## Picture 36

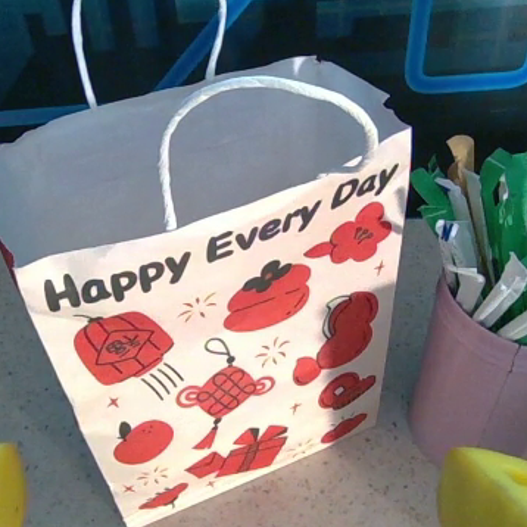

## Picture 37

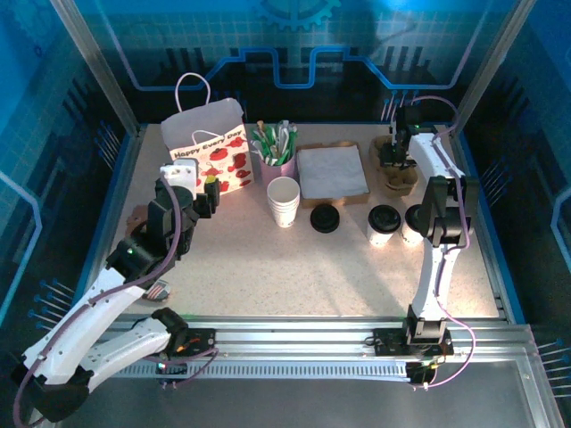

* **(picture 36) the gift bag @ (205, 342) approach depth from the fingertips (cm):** 20.0
